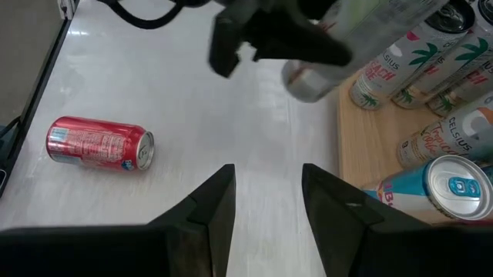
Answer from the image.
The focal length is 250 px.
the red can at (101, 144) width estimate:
6.0 cm.
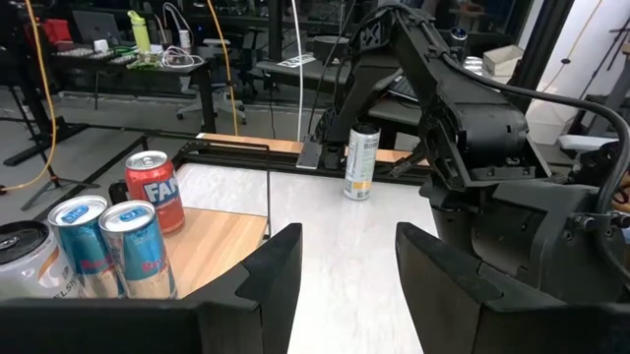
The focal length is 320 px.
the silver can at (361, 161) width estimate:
5.4 cm.
